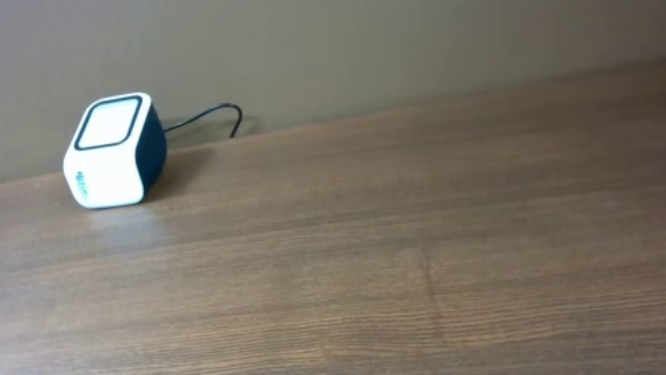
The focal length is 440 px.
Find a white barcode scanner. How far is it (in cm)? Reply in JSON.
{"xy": [115, 154], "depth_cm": 46.8}
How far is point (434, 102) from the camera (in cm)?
56.8
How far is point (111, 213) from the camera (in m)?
0.488
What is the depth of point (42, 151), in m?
0.627
